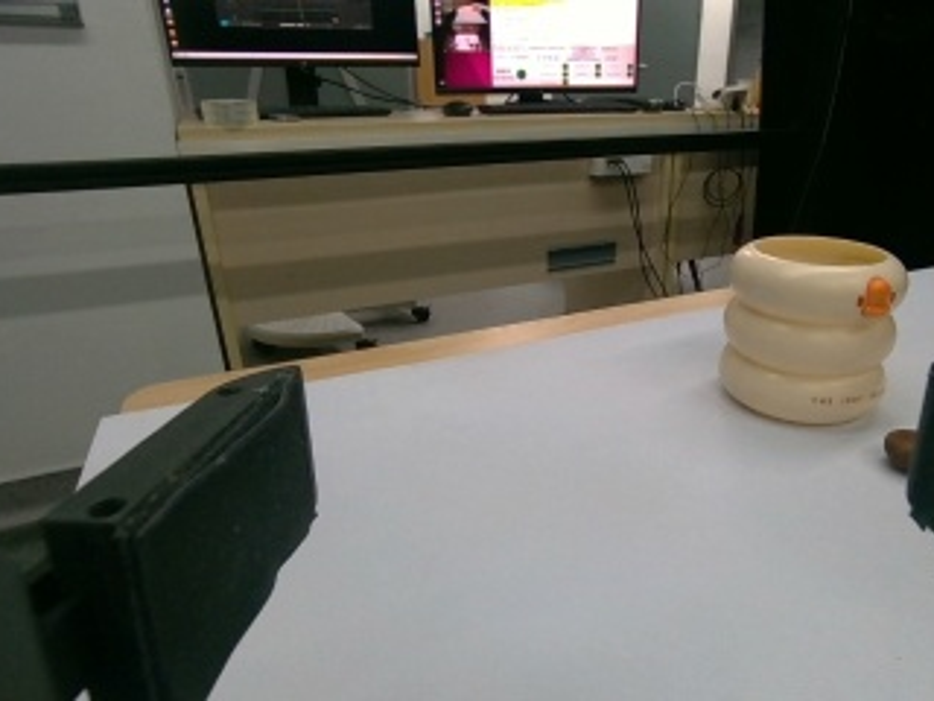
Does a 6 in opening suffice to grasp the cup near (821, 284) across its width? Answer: yep
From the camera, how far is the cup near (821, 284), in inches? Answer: 13.8
